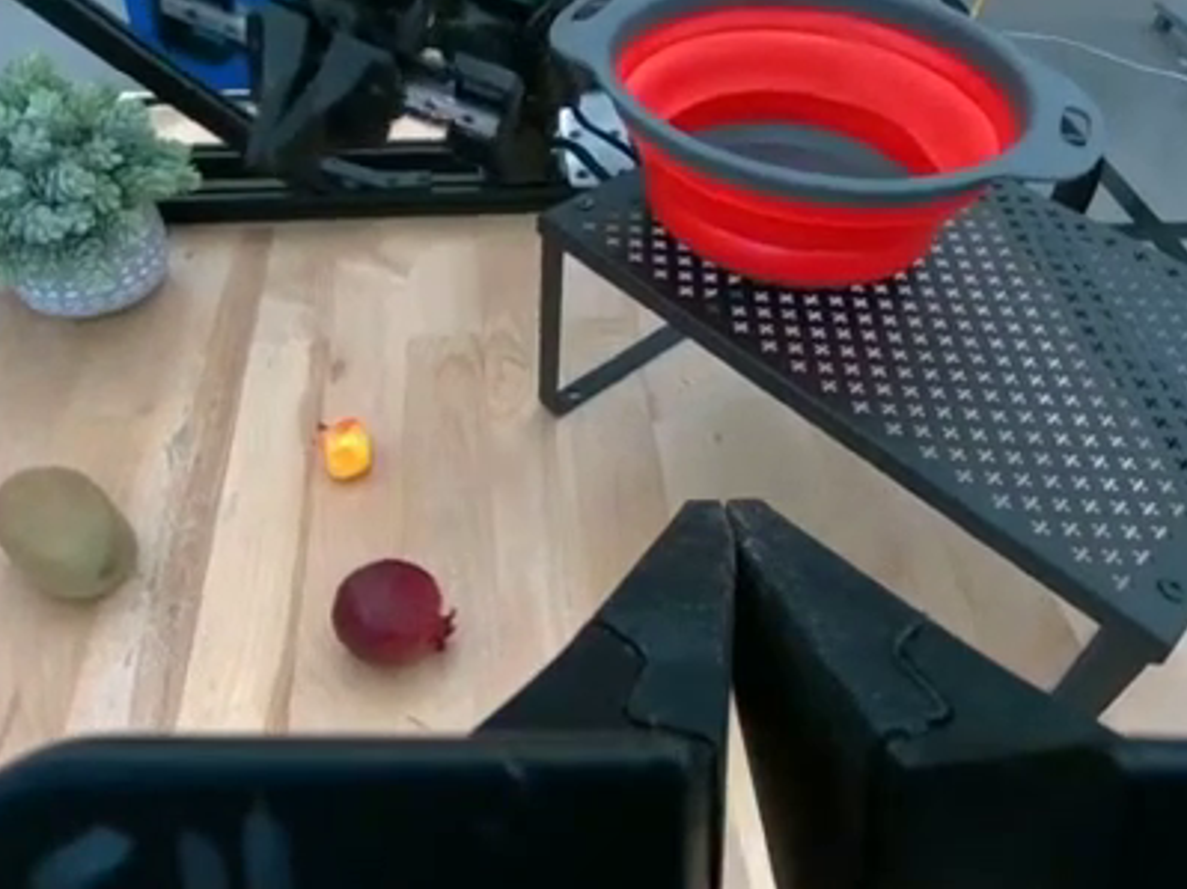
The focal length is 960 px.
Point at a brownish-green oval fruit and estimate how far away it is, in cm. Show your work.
Location: (58, 521)
Edge pixels: (8, 478), (114, 583)
Apparent size = √((114 − 8)² + (583 − 478)²) = 149 px
Real size ≈ 7.0 cm
Depth = focal length × real size ÷ apparent size = 960 × 7.0 ÷ 149 = 45.1 cm
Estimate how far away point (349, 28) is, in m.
0.452
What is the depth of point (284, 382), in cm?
56.9
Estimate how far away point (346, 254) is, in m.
0.659
